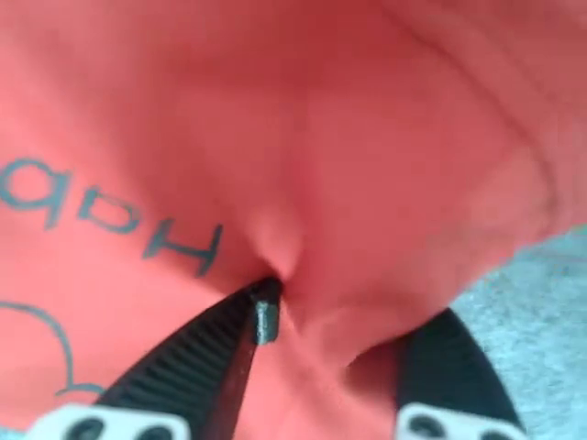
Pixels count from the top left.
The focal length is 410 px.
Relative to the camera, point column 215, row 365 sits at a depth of 9.3 cm.
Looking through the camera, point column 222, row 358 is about 9.6 cm away.
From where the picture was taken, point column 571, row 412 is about 14.5 cm away.
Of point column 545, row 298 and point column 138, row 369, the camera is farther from point column 545, row 298.
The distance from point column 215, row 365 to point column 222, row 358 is 0.3 cm.
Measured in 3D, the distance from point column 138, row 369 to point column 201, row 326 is 1.9 cm.
